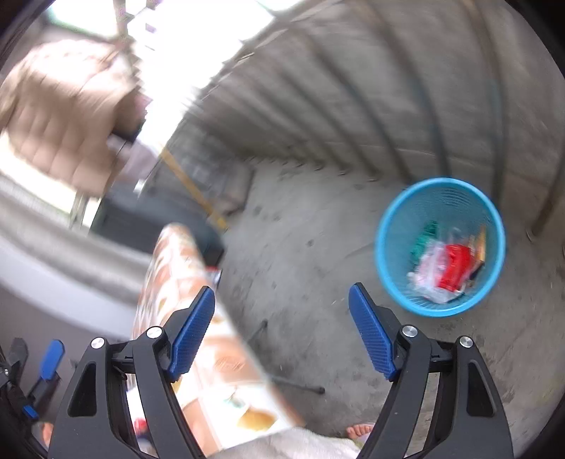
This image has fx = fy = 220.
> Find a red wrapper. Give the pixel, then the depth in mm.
(455, 265), 338mm
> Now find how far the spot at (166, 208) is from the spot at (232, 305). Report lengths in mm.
658
